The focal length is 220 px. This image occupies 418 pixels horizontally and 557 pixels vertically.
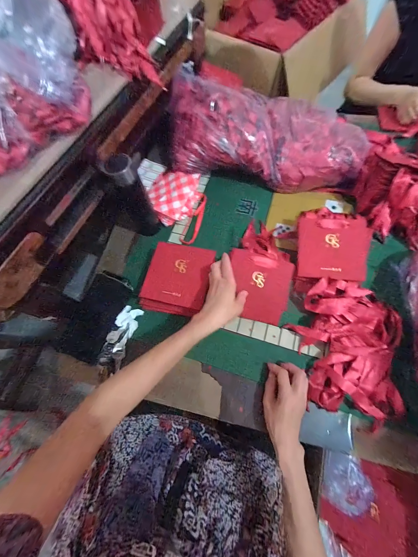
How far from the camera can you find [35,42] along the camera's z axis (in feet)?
1.041

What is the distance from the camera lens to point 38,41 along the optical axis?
0.315 m

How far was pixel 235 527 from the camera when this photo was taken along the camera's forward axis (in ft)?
1.303

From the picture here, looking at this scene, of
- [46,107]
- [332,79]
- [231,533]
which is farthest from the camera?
[332,79]

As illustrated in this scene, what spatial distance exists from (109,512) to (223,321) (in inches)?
15.14

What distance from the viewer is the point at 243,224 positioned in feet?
2.018

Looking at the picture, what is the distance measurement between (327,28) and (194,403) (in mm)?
1161

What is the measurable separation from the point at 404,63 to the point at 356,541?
1474mm

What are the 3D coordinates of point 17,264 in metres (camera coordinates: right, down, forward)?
(-0.325, -0.024, 0.374)

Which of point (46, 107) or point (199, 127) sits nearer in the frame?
point (46, 107)

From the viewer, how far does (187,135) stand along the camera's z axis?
583mm

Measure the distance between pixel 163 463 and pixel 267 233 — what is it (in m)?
0.573

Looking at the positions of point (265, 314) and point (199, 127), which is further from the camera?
point (199, 127)

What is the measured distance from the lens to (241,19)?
0.741m

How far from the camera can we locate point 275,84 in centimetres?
73.5

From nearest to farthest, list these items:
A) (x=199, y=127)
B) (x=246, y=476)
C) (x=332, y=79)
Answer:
(x=246, y=476), (x=199, y=127), (x=332, y=79)

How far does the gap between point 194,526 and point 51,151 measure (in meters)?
0.685

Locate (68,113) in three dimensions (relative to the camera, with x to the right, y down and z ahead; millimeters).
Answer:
(-235, -276, 370)

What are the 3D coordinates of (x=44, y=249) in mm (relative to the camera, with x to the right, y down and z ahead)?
(-306, -55, 410)

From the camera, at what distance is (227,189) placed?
2.149 feet

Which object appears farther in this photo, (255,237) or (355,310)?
(255,237)

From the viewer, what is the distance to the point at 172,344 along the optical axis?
38.2cm

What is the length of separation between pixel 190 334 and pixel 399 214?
574 mm
